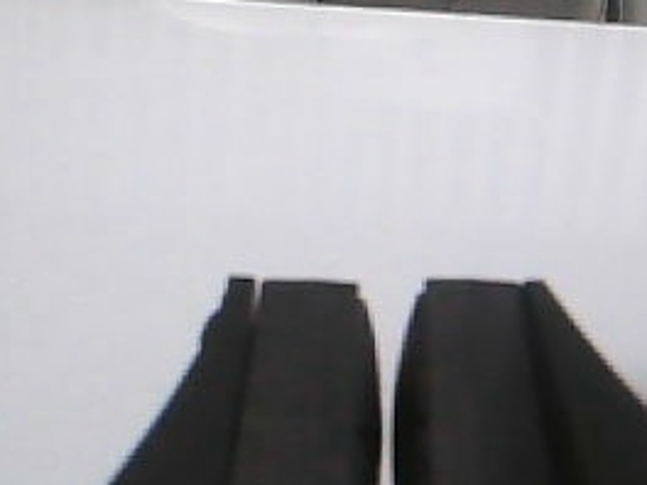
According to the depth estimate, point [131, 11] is 33 in from the camera.
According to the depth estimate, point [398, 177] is 24 in from the camera.
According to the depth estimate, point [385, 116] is 27 in from the camera.
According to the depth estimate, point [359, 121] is 27 in from the camera.
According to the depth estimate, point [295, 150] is 25 in from the camera.
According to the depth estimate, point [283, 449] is 4 in from the camera.
